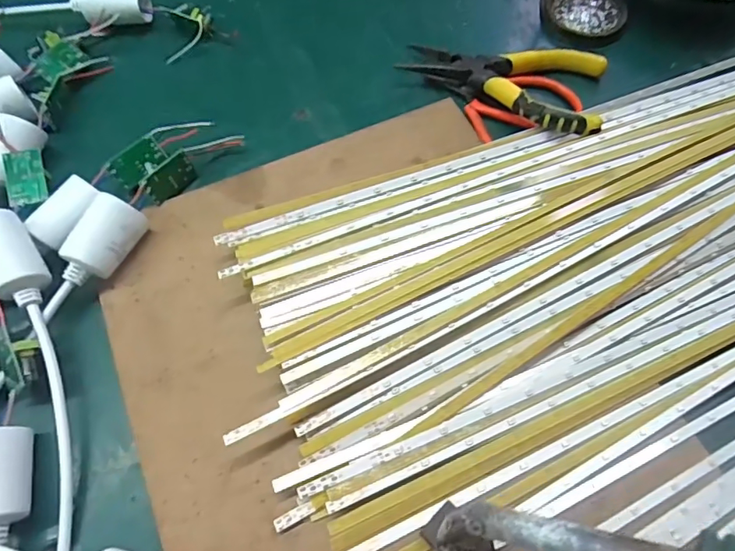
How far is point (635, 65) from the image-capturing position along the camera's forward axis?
0.380 meters

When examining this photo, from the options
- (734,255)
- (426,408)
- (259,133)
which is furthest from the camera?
(259,133)

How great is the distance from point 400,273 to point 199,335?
120 millimetres

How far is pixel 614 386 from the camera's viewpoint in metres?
0.265

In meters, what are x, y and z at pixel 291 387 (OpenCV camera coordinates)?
(-0.038, 0.058, 0.267)

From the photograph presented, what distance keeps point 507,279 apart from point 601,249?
0.202ft

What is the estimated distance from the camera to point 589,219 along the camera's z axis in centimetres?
29.5

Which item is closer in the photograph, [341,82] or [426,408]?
[426,408]

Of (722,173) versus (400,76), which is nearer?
(722,173)

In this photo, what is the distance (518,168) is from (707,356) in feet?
0.515

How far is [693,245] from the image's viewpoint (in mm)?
292

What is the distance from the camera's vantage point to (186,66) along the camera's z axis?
1.328 ft

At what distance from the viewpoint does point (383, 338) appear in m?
0.271

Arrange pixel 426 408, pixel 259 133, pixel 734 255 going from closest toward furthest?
pixel 426 408
pixel 734 255
pixel 259 133

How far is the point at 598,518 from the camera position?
24.1 centimetres

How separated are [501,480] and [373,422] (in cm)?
7.2

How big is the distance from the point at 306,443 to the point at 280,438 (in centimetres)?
1.4

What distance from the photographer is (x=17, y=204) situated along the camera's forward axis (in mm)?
327

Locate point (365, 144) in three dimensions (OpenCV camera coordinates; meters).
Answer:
(0.000, -0.092, 0.359)

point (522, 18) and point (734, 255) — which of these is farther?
point (522, 18)

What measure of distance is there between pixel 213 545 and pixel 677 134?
36.3 centimetres

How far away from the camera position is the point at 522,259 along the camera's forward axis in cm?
28.9

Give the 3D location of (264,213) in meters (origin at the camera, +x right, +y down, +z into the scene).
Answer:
(-0.061, -0.038, 0.317)
